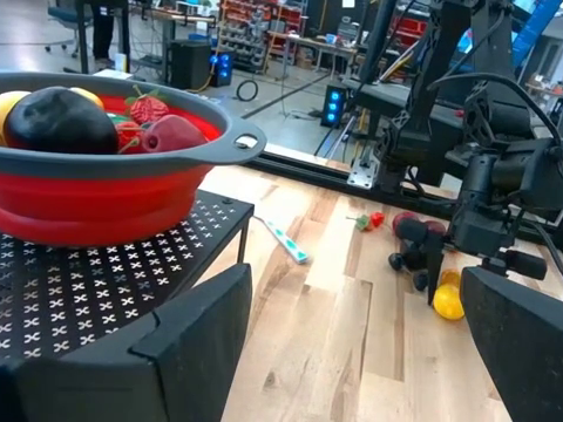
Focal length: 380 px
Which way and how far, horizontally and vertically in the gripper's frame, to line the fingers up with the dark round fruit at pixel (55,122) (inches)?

left 6.2, up 1.3

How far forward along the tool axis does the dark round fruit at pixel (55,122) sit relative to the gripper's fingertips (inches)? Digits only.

4.5

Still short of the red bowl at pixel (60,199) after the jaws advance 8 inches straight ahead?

no

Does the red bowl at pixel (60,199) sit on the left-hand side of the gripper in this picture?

yes

